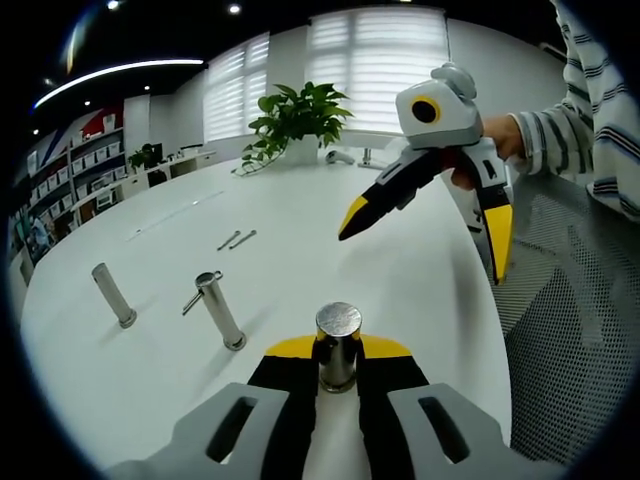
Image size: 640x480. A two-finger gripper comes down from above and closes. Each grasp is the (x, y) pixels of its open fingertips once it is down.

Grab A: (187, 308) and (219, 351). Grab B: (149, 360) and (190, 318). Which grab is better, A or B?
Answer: A

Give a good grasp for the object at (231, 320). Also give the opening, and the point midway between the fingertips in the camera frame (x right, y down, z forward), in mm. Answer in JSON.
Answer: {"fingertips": [[203, 305], [237, 323]], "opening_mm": 34, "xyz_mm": [-76, 46, 120]}

